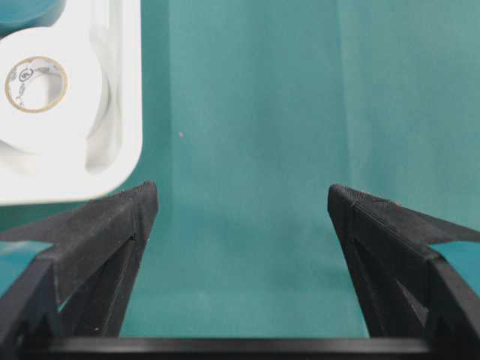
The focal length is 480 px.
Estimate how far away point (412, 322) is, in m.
0.111
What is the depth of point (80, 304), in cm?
12.6
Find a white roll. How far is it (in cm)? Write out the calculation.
Location: (54, 94)
Endpoints: (54, 30), (54, 151)
Size in pixels = 151 - 30 = 121 px
Real size ≈ 7.5 cm
Depth = focal length · real size / size in pixels = 480 · 7.5 / 121 = 29.8 cm
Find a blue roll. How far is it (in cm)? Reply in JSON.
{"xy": [19, 14], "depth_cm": 28.8}
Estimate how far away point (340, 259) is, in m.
0.279
